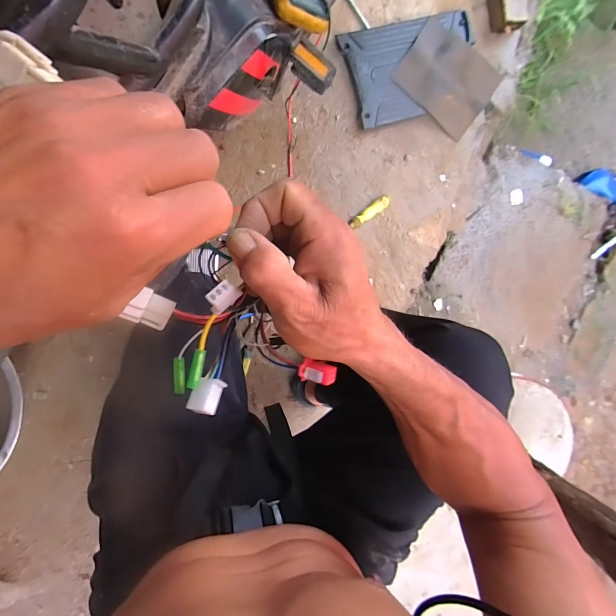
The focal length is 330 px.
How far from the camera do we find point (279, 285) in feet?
0.57

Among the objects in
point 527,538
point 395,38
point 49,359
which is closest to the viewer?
point 527,538

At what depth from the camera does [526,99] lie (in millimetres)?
1213

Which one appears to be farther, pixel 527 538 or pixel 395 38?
pixel 395 38

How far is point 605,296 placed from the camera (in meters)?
1.25

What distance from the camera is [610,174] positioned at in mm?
1190

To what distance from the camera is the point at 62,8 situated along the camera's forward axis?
0.561 feet

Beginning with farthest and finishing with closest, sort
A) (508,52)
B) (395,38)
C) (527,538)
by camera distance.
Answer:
1. (508,52)
2. (395,38)
3. (527,538)

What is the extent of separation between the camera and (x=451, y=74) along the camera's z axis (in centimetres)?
79.2

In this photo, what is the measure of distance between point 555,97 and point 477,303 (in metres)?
0.83

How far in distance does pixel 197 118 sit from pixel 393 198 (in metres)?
0.54

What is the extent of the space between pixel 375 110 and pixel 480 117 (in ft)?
0.98

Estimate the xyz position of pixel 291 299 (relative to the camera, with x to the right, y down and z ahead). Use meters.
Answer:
(-0.009, -0.005, 0.179)

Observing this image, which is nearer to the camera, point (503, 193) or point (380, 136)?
point (380, 136)

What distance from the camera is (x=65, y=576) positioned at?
76.3cm

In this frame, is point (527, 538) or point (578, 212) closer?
point (527, 538)

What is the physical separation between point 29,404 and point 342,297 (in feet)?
2.67

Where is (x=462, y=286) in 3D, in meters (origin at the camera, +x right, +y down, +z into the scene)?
(0.513, -0.076, 1.110)

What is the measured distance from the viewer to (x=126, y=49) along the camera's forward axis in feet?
0.76

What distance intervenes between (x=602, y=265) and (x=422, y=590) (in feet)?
4.17

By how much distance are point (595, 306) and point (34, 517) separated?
1.79 meters

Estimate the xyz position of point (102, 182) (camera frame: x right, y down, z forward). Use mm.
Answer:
(-68, -42, 105)

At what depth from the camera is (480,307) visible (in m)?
1.14
